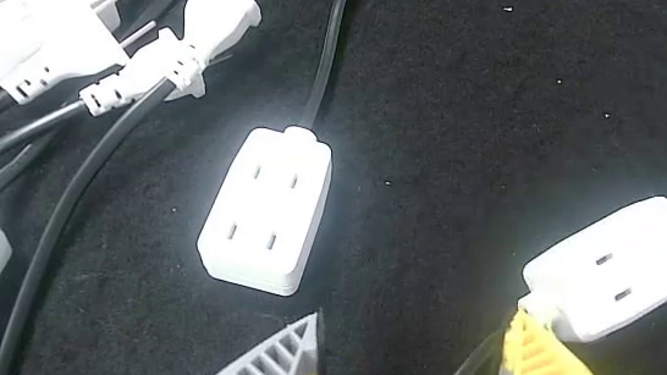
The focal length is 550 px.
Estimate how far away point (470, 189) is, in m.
0.197
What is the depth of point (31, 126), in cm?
18.1
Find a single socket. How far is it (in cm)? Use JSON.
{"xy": [623, 269], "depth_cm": 16.2}
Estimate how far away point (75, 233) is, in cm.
17.7
